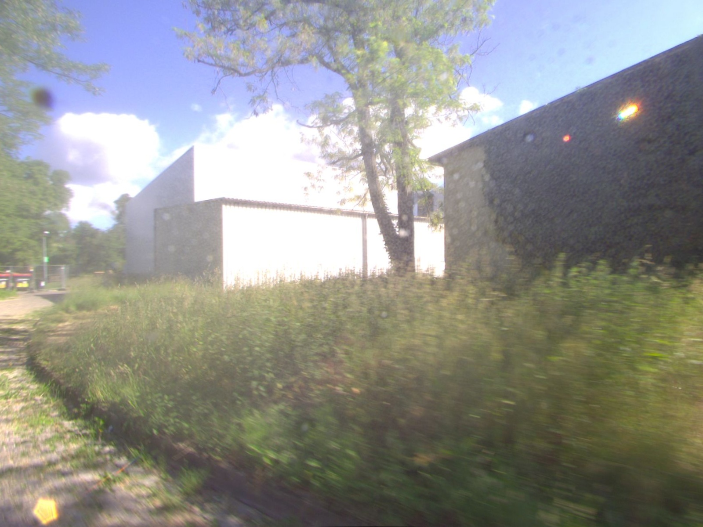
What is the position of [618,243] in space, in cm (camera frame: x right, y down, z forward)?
(547, -39, 862)

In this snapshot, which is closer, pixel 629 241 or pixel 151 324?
pixel 151 324

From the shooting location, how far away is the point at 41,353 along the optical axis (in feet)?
25.8

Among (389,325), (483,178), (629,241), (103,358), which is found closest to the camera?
(389,325)

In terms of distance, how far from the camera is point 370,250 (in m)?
23.5

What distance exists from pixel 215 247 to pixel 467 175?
12529 millimetres

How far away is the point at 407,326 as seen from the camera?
4.18m

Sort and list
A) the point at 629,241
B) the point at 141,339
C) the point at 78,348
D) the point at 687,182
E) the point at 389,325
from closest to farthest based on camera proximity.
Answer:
the point at 389,325 < the point at 141,339 < the point at 78,348 < the point at 687,182 < the point at 629,241

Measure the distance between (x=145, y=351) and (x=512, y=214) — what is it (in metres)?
8.69

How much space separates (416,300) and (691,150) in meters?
6.94

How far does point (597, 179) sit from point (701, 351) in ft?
21.3

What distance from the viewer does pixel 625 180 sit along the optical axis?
8.66 metres

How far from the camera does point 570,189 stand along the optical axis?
927cm

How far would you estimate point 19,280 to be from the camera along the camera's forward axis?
1450 inches

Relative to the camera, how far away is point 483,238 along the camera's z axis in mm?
11609

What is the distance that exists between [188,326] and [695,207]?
848 cm

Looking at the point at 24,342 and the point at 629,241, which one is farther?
the point at 24,342

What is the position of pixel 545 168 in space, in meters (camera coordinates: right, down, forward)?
(4.60, -2.16, 10.06)

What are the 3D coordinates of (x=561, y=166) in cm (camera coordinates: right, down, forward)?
(469, -208, 947)

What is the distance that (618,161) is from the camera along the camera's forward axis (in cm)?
852

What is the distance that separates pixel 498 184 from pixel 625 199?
3.29 m

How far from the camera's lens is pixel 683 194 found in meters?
7.83

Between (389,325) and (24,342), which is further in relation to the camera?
(24,342)
